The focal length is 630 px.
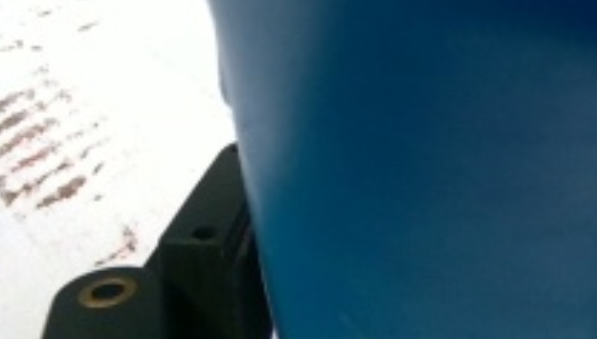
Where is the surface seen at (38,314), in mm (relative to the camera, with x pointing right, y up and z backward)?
(-72, -41, -189)

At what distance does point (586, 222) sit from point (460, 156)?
1.1cm

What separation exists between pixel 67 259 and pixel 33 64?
10.4cm

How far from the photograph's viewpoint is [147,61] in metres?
0.263

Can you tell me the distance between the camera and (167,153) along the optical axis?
22.7 centimetres

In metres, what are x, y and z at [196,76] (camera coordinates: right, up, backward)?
(-0.039, 0.038, -0.255)

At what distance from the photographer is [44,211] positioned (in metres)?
0.214

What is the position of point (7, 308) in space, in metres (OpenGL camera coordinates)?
(-0.082, -0.039, -0.191)

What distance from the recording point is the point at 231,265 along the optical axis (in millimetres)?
78

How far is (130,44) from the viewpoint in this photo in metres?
0.272

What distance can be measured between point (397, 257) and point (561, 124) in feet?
0.061

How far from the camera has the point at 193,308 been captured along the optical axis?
7.9cm

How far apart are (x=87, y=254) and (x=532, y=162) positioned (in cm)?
18.0

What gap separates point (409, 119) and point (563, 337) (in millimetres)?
26

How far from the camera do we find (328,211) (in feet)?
0.172

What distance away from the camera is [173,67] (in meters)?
0.260

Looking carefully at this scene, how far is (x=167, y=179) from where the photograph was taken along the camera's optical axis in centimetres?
21.9

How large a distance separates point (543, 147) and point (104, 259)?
178 millimetres
